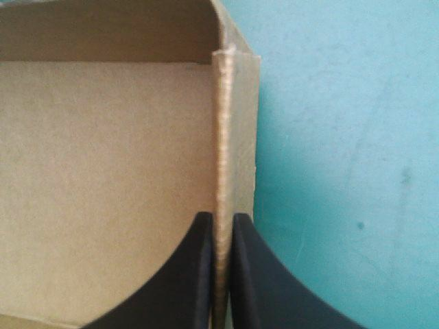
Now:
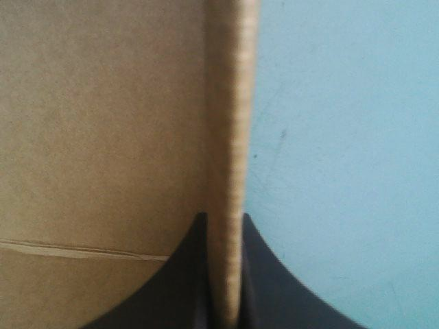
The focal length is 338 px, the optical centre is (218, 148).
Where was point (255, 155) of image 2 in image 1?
[361, 224]
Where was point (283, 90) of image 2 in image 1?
[391, 96]
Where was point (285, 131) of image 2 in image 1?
[409, 171]
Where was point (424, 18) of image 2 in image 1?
out of view
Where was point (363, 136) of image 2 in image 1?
out of view
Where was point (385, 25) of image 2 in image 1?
out of view
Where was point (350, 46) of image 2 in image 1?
out of view
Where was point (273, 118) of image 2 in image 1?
[381, 152]
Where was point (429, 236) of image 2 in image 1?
out of view
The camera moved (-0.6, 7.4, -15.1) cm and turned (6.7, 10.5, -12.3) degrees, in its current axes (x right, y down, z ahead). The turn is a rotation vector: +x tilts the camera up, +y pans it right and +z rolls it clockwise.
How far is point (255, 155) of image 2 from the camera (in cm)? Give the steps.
In image 1: (361, 224)
Lens distortion: small
Corrected for the turn = (361, 224) rotated by (-6.7, -10.5, 12.3) degrees = (274, 283)
Disparity in y = 283 - 155 = 128 px
Pixels from centre = 283 - 148 = 135 px
Depth = (focal length × move down - pixels from centre × move ahead) / disparity = (338 × 7.4 - 135 × (-15.1)) / 128 = (2501.2 - (-2038.5)) / 128 = 4539.7 / 128 = 35.5 cm
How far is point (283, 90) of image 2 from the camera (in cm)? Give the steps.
In image 1: (391, 96)
Lens distortion: small
Corrected for the turn = (391, 96) rotated by (-6.7, -10.5, 12.3) degrees = (321, 167)
Disparity in y = 167 - 90 = 77 px
Pixels from centre = 167 - 148 = 19 px
Depth = (focal length × move down - pixels from centre × move ahead) / disparity = (338 × 7.4 - 19 × (-15.1)) / 77 = (2501.2 - (-286.9)) / 77 = 2788.1 / 77 = 36.2 cm
